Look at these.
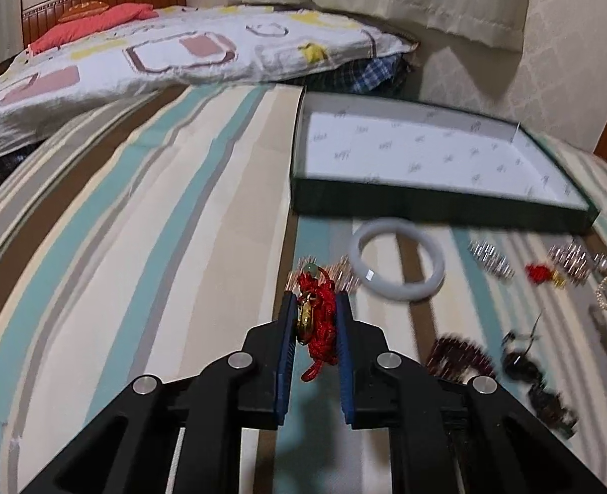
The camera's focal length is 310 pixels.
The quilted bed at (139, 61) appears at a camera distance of 512 millimeters.
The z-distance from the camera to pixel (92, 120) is 369 millimeters.
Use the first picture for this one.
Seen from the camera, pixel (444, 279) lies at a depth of 200 millimeters.
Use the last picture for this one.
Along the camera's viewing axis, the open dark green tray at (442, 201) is 223 millimeters out.
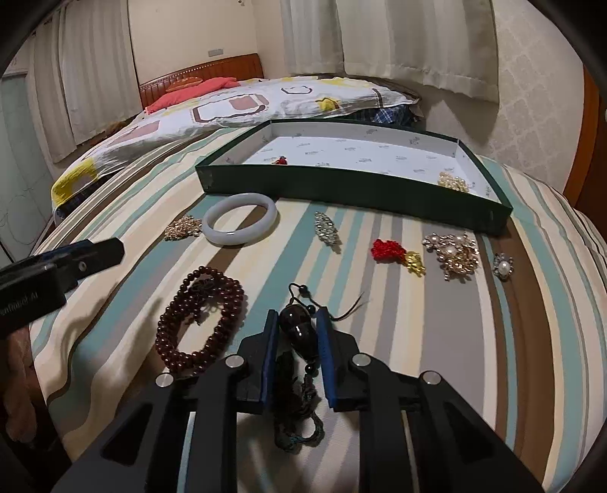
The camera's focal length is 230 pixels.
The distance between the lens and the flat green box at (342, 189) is 197 millimeters.
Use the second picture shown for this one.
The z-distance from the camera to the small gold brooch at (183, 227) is 204 millimeters.
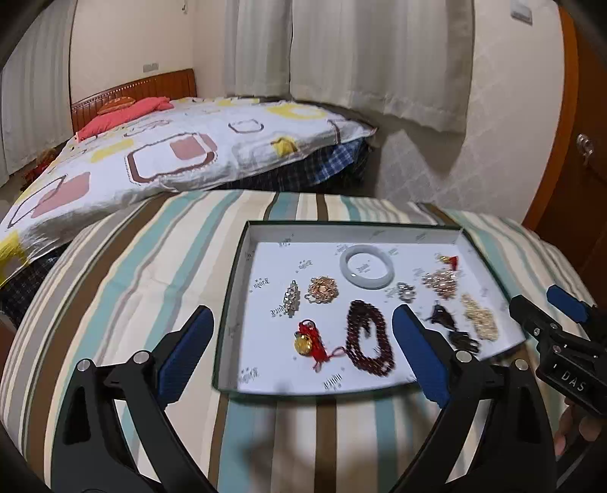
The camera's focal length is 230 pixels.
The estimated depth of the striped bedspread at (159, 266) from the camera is 268 millimeters.
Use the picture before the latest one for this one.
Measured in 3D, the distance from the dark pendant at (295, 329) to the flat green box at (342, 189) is 137 millimeters.
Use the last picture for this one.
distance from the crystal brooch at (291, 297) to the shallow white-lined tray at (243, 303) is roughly 52 millimeters
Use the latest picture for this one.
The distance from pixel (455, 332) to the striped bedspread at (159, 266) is 369 millimeters.
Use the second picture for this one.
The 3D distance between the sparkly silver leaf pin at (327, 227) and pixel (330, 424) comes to 136 millimeters.
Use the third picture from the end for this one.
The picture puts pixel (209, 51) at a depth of 596 millimeters.
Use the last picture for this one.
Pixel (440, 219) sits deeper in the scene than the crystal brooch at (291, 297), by 136 millimeters.
